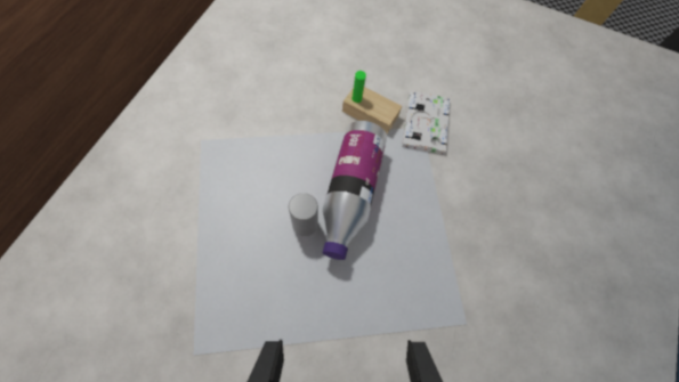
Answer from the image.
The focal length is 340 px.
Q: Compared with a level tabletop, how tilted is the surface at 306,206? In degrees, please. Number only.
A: 0
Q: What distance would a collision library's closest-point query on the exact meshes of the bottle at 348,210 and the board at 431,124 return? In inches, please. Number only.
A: 1.4
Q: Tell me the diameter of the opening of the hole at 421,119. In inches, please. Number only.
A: 1.3
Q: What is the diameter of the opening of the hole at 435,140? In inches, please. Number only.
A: 0.6
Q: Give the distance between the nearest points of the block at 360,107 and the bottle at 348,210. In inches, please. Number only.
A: 1.2
